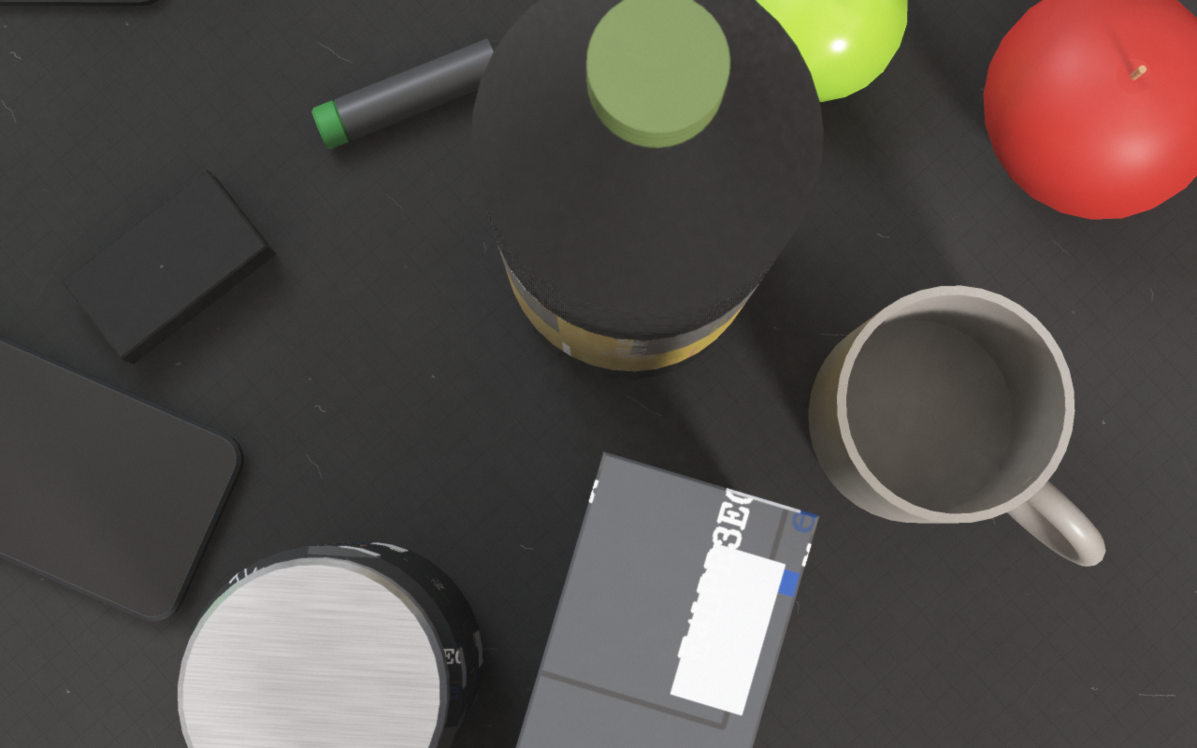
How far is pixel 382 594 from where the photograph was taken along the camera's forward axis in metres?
0.569

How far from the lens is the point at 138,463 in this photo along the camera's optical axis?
2.303 feet

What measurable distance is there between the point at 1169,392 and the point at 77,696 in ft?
1.357

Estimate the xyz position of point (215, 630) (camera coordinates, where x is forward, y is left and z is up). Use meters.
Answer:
(0.568, 0.112, -0.075)

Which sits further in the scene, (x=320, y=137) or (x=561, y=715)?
(x=320, y=137)

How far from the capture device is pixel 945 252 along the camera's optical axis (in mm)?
717

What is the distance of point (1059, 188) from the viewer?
2.186ft

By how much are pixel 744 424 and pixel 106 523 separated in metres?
0.234

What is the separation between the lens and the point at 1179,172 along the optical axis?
0.660 meters

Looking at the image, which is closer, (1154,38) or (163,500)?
(1154,38)

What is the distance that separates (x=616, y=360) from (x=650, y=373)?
0.063 meters

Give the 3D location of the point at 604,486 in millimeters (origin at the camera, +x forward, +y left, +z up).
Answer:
(500, -2, -29)

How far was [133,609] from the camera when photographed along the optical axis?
2.290ft

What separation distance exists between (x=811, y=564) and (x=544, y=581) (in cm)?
9.7

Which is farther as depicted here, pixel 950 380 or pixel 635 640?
pixel 950 380

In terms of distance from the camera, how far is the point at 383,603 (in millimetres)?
569

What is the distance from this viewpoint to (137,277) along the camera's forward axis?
694mm
